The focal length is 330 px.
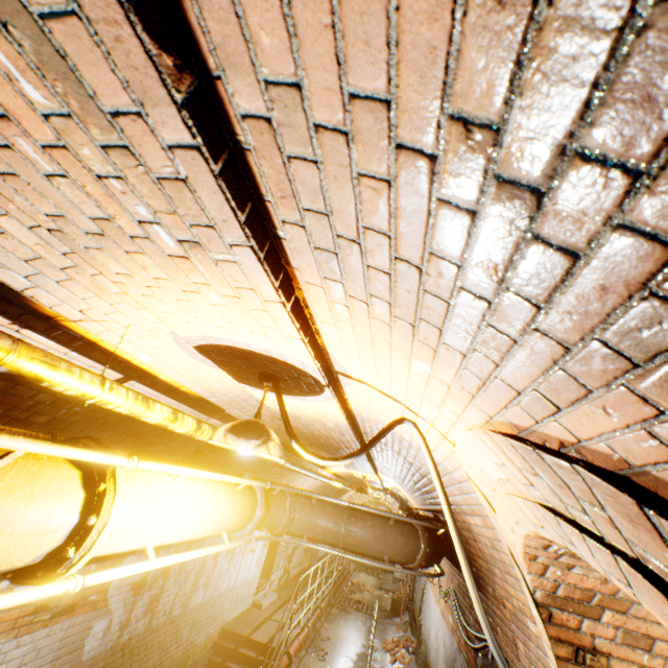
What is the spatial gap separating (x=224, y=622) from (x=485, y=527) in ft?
25.1

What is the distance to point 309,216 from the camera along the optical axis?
36.8 inches

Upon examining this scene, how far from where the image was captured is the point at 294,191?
34.4 inches

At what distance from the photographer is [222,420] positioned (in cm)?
391

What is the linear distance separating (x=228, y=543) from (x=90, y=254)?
2501mm

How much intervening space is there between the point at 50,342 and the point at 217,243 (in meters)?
1.70

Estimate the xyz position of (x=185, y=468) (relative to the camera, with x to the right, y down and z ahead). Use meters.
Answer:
(-0.91, 0.82, 2.03)

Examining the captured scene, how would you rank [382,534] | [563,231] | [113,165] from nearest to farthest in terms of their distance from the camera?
[563,231]
[113,165]
[382,534]

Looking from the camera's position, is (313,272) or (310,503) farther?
(310,503)

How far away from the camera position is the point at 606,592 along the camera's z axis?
161 cm

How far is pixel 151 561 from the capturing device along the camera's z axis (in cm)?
187

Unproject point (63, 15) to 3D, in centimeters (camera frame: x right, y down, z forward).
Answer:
(-44, -52, 54)

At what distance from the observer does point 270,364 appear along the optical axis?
2018mm

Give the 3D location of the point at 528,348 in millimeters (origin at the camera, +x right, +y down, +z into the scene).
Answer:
(467, 34, 802)

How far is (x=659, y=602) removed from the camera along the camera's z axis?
0.79 meters

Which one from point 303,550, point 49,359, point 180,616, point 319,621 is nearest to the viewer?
point 49,359

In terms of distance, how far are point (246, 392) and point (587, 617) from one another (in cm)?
281

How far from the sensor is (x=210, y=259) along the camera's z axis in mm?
1107

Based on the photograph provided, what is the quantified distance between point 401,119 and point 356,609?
17.7 m

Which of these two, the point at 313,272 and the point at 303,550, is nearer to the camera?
the point at 313,272

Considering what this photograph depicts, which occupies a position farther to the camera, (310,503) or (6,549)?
(310,503)

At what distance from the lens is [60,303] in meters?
1.76

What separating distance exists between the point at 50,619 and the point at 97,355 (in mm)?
3191
